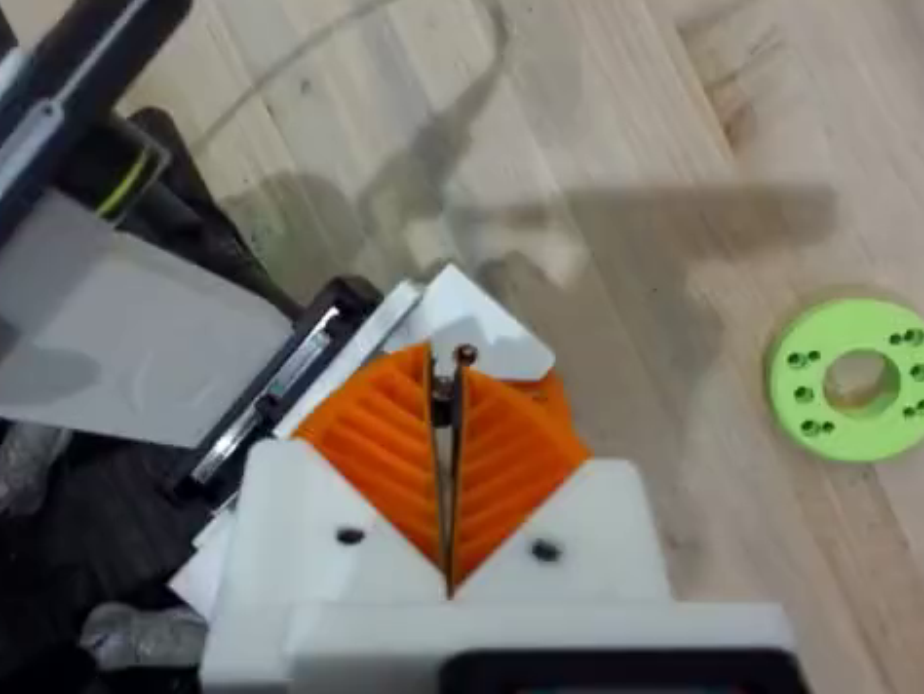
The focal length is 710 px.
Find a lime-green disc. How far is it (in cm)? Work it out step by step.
Pixel: (856, 429)
Edge pixels: (859, 299), (859, 461)
Apparent span = 461 - 299 = 162 px
Actual span: about 8.7 cm
Depth = focal length * actual span / apparent span = 710 * 8.7 / 162 = 38.1 cm
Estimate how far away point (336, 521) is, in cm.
13.3
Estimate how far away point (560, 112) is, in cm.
39.9
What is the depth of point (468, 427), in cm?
16.9
